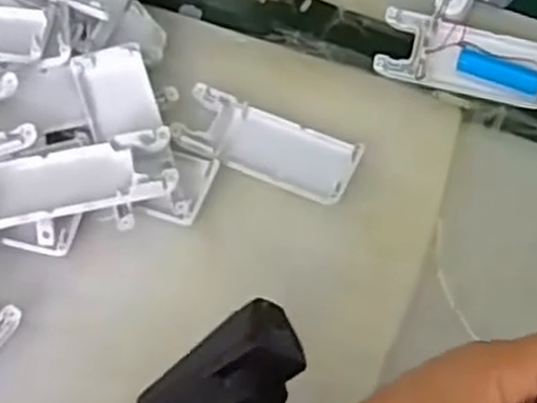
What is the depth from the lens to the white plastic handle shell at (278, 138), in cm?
45.1
